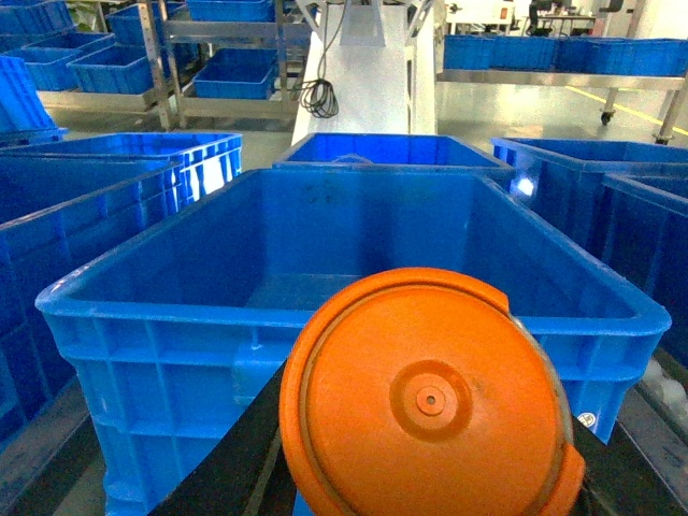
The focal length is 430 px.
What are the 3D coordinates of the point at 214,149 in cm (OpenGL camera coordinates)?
(-27.4, 23.8, -86.8)

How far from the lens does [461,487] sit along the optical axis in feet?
0.199

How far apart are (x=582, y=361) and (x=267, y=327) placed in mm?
155

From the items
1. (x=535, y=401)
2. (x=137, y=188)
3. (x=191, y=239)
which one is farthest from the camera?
(x=137, y=188)

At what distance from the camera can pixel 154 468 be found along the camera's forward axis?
25.3 centimetres

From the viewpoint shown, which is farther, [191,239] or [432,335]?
[191,239]

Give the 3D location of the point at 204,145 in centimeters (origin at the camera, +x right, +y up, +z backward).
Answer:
(-27.7, 23.3, -81.8)

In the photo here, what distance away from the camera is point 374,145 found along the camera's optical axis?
1044 millimetres

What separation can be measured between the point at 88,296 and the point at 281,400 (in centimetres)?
22.7

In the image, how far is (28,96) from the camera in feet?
3.272

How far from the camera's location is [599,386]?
8.67 inches

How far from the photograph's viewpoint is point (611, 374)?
0.699 ft

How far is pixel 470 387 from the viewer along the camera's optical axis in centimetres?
6.4

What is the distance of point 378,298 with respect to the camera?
0.069m

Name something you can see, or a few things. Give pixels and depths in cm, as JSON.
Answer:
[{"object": "orange cap", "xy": [430, 398], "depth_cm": 6.4}]

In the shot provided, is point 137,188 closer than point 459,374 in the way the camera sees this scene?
No

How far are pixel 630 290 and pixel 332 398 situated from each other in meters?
0.240

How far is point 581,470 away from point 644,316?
18.7 cm
